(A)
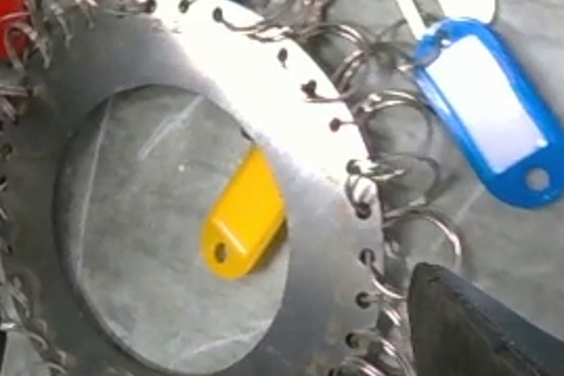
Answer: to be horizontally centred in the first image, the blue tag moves left.
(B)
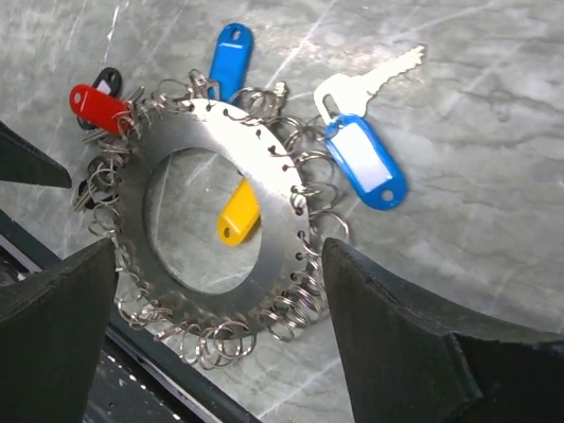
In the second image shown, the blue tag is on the right.
